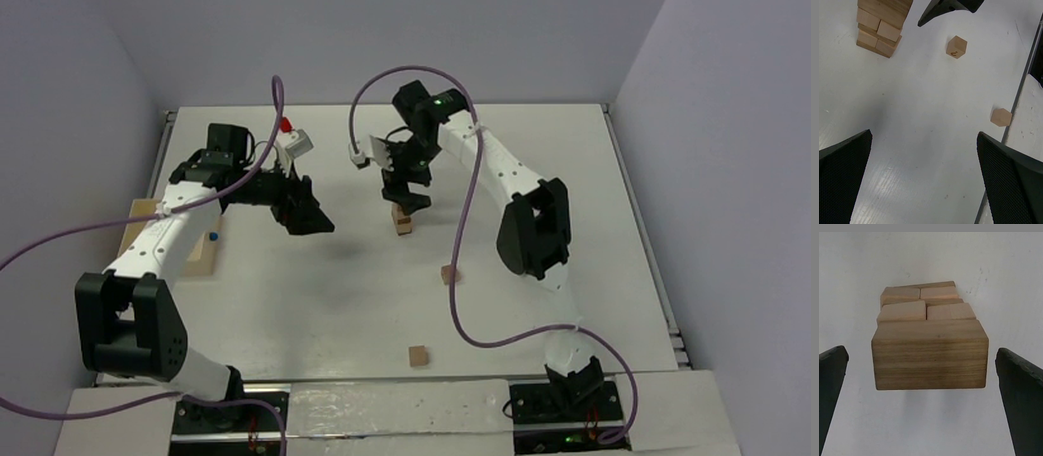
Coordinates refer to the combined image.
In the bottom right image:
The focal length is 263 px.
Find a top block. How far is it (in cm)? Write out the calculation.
Pixel: (930, 354)
Endpoints: (872, 356), (987, 353)
Size in the image = sqrt((987 - 872)**2 + (356 - 353)**2) = 115 px
True size ~ 5.8 cm
Distance from the camera = focal length * true size / size in the image = 263 * 5.8 / 115 = 13.3 cm
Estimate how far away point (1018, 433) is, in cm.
11.1
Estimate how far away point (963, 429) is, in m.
0.30
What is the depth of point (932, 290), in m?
0.22
